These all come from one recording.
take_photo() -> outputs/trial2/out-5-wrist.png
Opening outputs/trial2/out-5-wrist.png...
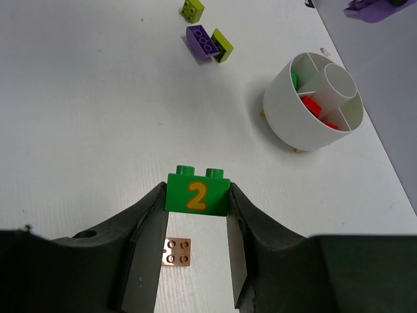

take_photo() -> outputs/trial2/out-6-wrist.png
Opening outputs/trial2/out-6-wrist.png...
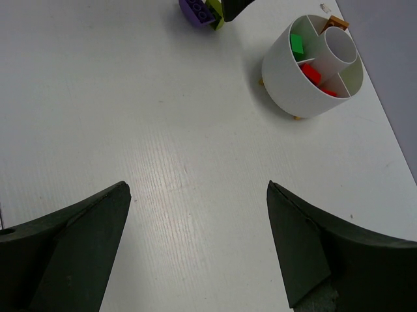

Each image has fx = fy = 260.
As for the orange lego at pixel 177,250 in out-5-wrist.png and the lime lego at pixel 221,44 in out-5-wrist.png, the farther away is the lime lego.
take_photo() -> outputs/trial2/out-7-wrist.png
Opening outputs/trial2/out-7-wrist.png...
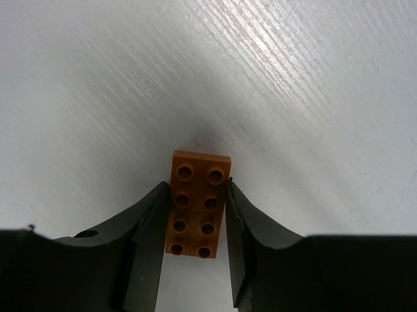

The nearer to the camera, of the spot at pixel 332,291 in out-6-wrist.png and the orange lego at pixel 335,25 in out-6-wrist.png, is the spot at pixel 332,291 in out-6-wrist.png.
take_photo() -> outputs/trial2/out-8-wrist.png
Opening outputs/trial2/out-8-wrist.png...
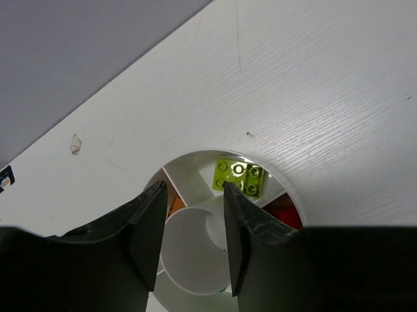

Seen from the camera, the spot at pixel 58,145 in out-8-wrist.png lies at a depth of 403 millimetres.
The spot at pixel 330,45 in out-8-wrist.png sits 260 millimetres from the camera.
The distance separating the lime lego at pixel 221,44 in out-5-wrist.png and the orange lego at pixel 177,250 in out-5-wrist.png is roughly 338 millimetres.
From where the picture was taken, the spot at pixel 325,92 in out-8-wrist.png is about 260 millimetres away.
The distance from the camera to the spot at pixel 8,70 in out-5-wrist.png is 311 millimetres.
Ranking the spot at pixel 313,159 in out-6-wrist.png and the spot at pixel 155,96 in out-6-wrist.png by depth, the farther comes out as the spot at pixel 313,159 in out-6-wrist.png.
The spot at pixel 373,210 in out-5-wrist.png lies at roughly 473 millimetres from the camera.
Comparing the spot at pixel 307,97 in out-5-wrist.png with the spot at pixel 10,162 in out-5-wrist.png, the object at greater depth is the spot at pixel 307,97 in out-5-wrist.png.
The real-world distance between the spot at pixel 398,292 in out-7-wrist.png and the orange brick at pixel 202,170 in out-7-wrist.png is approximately 107 millimetres.
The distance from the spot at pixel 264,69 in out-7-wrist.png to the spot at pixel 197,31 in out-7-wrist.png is 37 millimetres.
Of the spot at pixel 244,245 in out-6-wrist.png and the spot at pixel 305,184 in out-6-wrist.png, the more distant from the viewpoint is the spot at pixel 305,184 in out-6-wrist.png.
